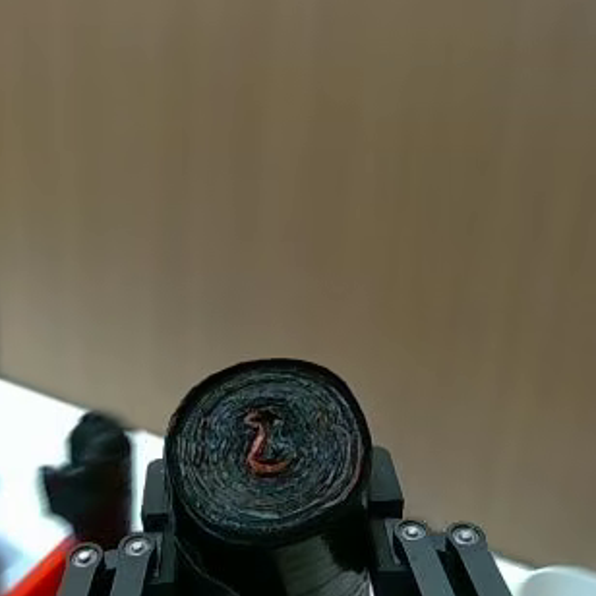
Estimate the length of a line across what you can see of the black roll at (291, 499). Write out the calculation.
Actual size: about 3.4 cm
Endpoints: (174, 506), (365, 495)
Size in pixels = sqrt((365 - 174)^2 + (506 - 495)^2) = 191 px
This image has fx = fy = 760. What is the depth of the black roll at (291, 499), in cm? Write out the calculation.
Depth = focal length * actual size / size in pixels = 760 * 3.4 / 191 = 13.5 cm
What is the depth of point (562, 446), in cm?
51.8
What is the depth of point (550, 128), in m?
0.461
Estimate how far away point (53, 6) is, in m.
0.594
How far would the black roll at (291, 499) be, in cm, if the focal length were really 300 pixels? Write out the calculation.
Depth = focal length * actual size / size in pixels = 300 * 3.4 / 191 = 5.3 cm
